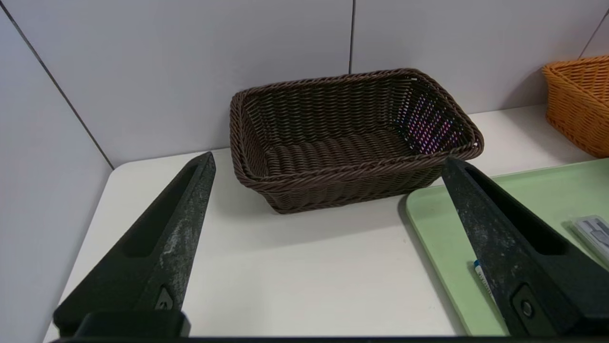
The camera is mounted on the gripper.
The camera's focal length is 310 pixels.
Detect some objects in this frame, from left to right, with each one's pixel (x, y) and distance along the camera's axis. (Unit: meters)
- dark brown wicker basket: [305, 145], 0.504 m
- light green tray: [558, 196], 0.416 m
- orange wicker basket: [578, 108], 0.461 m

